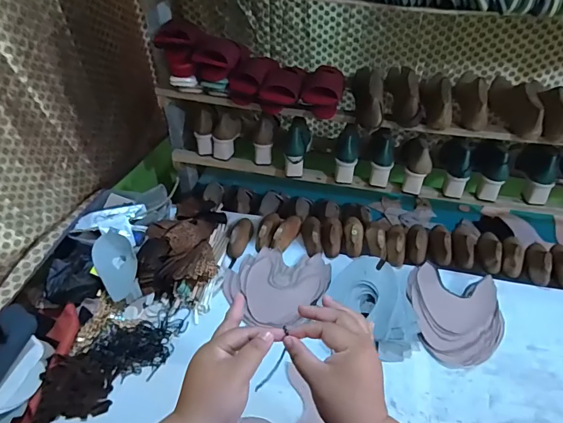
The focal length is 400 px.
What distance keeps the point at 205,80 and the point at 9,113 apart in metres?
0.421

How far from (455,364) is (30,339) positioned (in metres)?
0.848

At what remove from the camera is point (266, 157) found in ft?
3.636

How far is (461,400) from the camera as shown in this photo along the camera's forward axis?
0.740 meters

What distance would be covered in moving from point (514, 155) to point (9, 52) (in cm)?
122.3

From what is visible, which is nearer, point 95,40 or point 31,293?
point 31,293

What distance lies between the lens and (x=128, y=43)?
116.7 centimetres

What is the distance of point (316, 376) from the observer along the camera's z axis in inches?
15.19

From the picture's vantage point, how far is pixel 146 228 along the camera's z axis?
101.5 centimetres

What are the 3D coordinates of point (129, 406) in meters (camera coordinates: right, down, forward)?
(-0.280, 0.360, 0.736)

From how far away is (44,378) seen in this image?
28.90 inches

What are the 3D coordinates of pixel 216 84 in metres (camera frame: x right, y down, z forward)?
(-0.158, -0.309, 0.967)

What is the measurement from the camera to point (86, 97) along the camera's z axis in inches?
40.89

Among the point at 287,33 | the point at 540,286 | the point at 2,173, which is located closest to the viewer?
the point at 2,173

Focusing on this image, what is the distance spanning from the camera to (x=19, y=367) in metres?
0.747

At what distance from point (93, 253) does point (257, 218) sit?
42.6 centimetres

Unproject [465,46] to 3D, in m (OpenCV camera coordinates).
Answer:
(0.512, -0.459, 1.110)

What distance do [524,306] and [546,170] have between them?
33.1 cm

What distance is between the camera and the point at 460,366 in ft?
2.594

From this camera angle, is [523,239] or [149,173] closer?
[523,239]

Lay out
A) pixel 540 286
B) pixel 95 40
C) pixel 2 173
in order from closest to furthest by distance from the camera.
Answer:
pixel 2 173, pixel 540 286, pixel 95 40

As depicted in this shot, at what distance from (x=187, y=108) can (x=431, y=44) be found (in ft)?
2.371

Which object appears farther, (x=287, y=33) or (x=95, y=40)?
(x=287, y=33)
